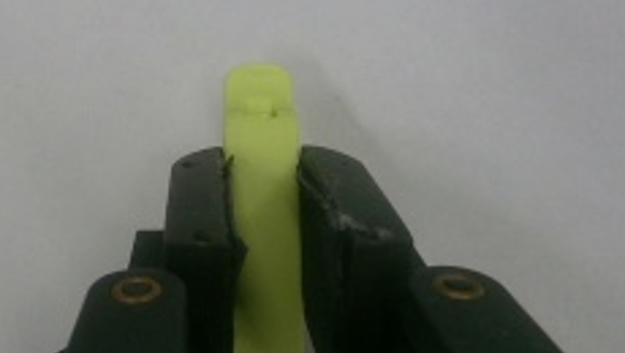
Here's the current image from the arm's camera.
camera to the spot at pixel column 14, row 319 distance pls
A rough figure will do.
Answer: 5 inches
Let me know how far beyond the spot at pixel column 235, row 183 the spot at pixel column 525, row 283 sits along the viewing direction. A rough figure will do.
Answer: 1 inch
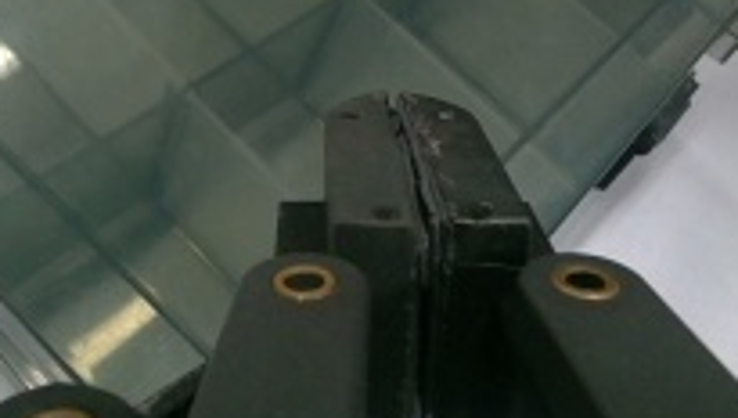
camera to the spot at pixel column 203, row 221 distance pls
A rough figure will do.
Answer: 6 inches
